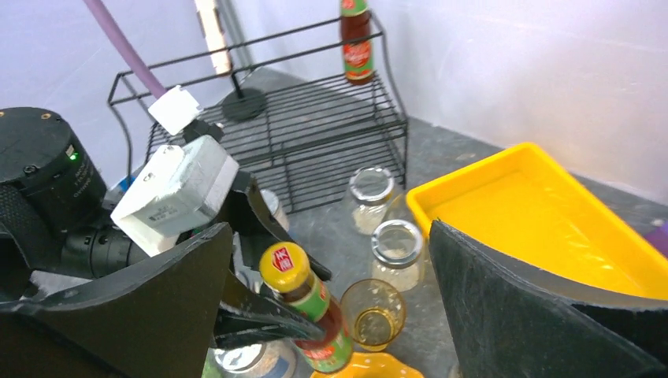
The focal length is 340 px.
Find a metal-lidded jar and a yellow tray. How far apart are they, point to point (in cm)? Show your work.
Metal-lidded jar: pixel (397, 242), depth ≈ 46.2 cm
Yellow tray: pixel (511, 200), depth ≈ 58.3 cm
Difference in the image plane ≈ 22.7 cm
Depth difference = 58.3 - 46.2 = 12.1 cm
Straight-line distance = sqrt(difference in the image plane^2 + depth difference^2) = sqrt(22.7^2 + 12.1^2) = 25.7 cm
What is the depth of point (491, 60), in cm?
55.9
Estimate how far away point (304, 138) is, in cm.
75.0
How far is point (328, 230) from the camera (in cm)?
60.6
